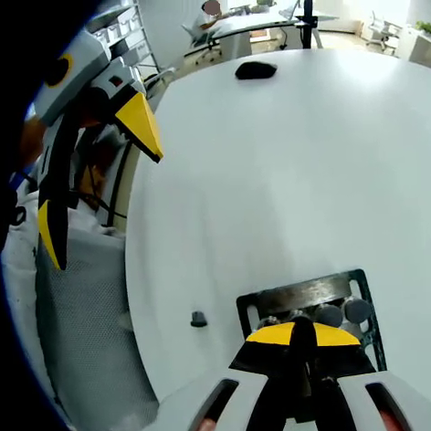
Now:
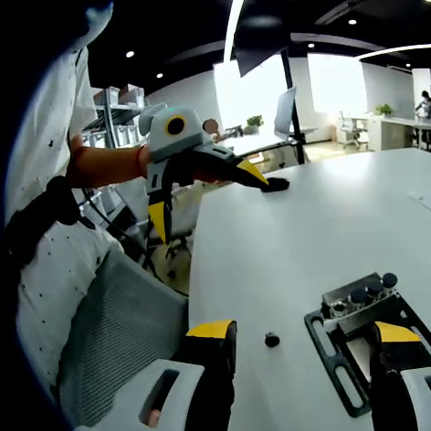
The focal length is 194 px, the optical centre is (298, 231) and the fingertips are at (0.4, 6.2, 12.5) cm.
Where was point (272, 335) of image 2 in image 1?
[199, 317]
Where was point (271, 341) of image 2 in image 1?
[198, 324]
